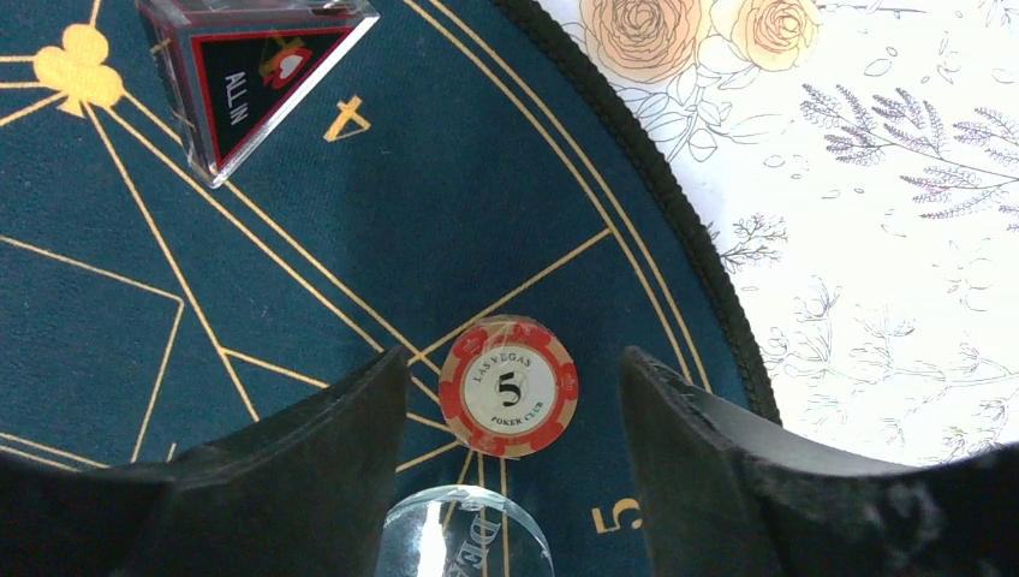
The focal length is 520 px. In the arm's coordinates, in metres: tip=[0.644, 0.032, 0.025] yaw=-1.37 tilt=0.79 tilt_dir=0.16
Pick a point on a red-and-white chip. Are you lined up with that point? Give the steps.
Red-and-white chip: at (507, 381)
Spot straight below the gripper: (511, 358)
Error right in the picture ≈ -0.001 m
Error up in the picture ≈ -0.006 m
Picture right, in the arm's axes = (cos(yaw), sin(yaw)) = (cos(-1.37), sin(-1.37)) = (0.199, -0.980)
Picture up, in the arm's axes = (-sin(yaw), cos(yaw)) = (0.980, 0.199)
Move = error right * picture right + error up * picture up = -0.001 * (0.199, -0.980) + (-0.006) * (0.980, 0.199) = (-0.006, 0.000) m
New position = tip + move = (0.644, 0.032) + (-0.006, 0.000) = (0.638, 0.032) m
Length of the move = sqrt((-0.006)^2 + 0.000^2) = 0.006 m
Lined up (within 0.02 m)? 0.006 < 0.02, so yes
